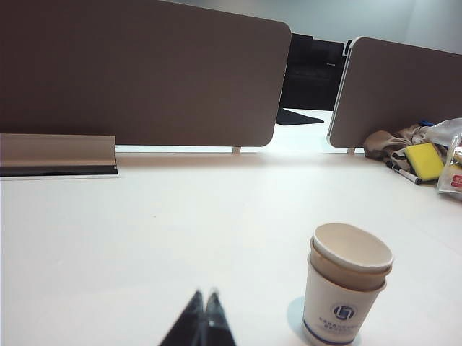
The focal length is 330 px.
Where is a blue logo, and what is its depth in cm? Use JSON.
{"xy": [343, 313], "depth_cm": 30.4}
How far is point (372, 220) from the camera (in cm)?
62.2
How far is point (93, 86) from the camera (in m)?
0.694
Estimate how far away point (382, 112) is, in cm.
101.0
